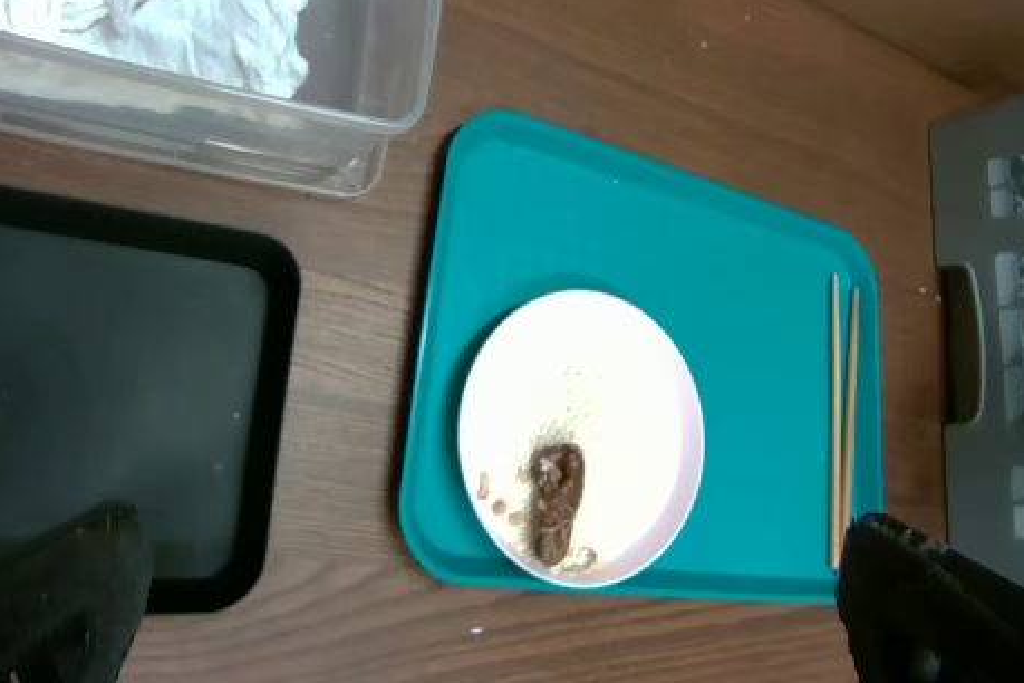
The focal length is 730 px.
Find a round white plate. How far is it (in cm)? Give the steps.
Location: (581, 378)
Endpoints: (581, 291), (581, 585)
Size in the image = 585 - 291 = 294 px
True size: about 18.5 cm
Distance = focal length * true size / size in the image = 730 * 18.5 / 294 = 45.9 cm
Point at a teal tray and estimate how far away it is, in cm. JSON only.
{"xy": [572, 215], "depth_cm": 51.5}
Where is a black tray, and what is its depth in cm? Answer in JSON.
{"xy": [36, 338], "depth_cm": 35.6}
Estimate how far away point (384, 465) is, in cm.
42.3
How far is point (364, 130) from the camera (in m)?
0.35
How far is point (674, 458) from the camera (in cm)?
49.9
